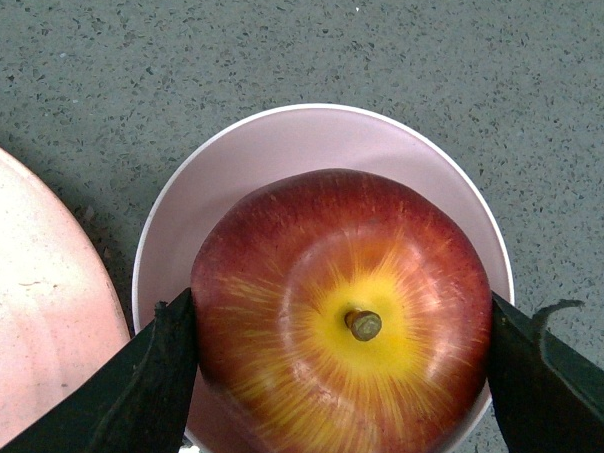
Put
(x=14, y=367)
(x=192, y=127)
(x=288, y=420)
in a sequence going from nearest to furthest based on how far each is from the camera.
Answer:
1. (x=288, y=420)
2. (x=14, y=367)
3. (x=192, y=127)

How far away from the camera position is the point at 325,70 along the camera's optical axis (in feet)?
0.62

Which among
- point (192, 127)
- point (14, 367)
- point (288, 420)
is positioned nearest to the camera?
point (288, 420)

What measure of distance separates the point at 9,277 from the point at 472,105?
0.21 meters

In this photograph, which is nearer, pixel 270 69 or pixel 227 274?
pixel 227 274

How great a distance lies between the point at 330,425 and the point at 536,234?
0.16m

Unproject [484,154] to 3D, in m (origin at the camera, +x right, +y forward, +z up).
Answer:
(0.089, 0.194, 0.035)

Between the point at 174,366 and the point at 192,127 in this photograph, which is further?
the point at 192,127

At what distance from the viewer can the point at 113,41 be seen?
17.3 centimetres

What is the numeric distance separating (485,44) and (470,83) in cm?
2.8

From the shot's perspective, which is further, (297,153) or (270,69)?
(270,69)

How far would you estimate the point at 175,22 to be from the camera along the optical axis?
0.18 metres

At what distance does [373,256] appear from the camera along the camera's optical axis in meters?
0.08

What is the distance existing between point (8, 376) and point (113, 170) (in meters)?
0.08

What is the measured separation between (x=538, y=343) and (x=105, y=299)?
0.11 meters

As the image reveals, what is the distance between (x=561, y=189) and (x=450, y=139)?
6.2cm

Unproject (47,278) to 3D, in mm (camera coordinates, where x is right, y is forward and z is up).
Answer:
(-85, 131, -17)

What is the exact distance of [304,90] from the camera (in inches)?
7.27

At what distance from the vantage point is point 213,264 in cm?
8.7

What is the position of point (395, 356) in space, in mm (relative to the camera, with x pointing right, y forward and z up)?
(19, 81, -27)

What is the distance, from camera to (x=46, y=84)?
162 mm

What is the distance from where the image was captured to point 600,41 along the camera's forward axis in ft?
0.76

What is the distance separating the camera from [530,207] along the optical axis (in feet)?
0.63
